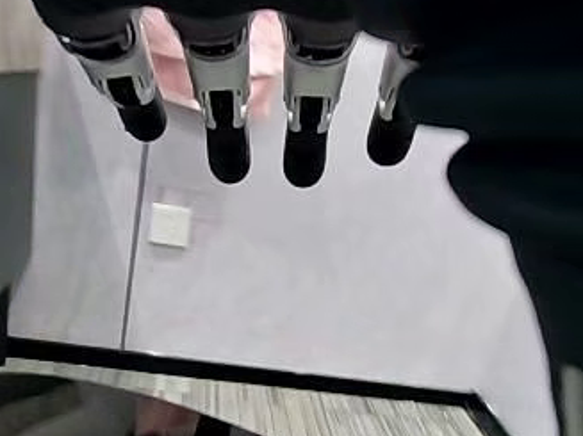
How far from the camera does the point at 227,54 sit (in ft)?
0.488

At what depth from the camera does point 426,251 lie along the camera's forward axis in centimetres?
100.0

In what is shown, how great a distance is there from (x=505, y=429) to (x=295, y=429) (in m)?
0.429

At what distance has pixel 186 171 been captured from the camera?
936 mm

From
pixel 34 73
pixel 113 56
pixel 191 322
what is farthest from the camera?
pixel 191 322

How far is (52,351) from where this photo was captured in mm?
985

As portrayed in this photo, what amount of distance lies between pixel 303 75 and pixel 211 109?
37mm

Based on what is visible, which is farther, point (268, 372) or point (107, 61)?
point (268, 372)

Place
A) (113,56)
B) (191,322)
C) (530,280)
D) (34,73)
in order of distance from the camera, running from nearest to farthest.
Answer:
(530,280), (113,56), (34,73), (191,322)

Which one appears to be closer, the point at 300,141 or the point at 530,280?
the point at 530,280

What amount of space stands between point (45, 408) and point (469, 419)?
3.597ft

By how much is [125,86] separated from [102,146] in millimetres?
813

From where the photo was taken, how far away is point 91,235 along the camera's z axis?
95.8 cm

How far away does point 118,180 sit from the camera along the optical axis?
3.062 ft

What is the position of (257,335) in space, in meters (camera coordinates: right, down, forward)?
(-0.064, 0.222, 1.023)

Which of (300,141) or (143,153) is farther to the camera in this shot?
(143,153)

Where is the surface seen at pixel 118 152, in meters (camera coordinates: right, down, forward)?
(-0.285, -0.106, 0.921)

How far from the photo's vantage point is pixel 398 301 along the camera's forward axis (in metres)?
1.024

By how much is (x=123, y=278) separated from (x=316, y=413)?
1.372 ft

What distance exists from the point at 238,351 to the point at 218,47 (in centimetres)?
93.7

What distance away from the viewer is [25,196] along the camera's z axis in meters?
0.872

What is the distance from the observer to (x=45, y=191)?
36.45 inches

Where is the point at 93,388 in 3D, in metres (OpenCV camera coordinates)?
(-0.036, 0.031, 0.098)
